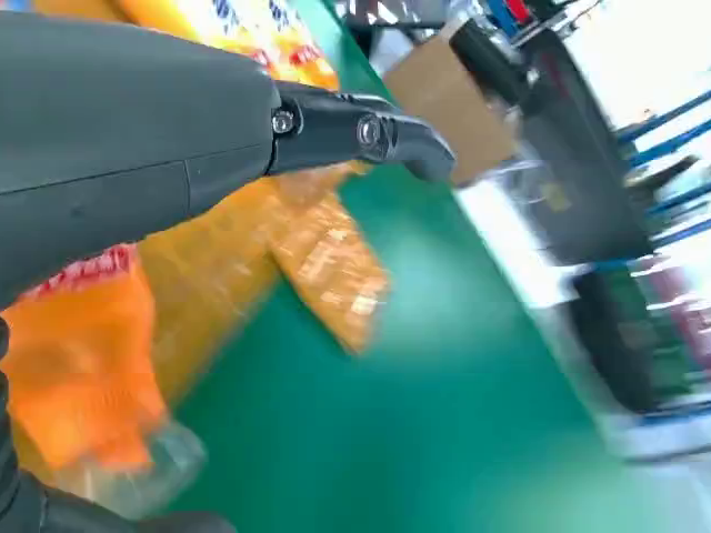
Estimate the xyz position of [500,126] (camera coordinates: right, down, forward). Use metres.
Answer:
(0.206, -0.201, 0.691)

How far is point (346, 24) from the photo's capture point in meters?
0.69

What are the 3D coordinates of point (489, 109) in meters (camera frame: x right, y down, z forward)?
(0.189, -0.223, 0.685)

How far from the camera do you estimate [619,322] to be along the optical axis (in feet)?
2.94

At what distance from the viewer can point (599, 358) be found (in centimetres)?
89.4

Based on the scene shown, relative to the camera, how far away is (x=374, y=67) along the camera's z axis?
2.326ft

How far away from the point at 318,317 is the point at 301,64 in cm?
21.6

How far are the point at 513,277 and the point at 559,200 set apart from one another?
0.31 metres

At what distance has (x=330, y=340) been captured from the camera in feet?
1.27

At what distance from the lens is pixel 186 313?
297 millimetres

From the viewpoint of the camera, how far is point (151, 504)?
23.1 cm

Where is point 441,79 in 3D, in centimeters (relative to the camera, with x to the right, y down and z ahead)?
(12.2, -26.8, 68.8)

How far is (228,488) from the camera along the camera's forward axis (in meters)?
0.27

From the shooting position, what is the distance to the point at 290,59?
401mm
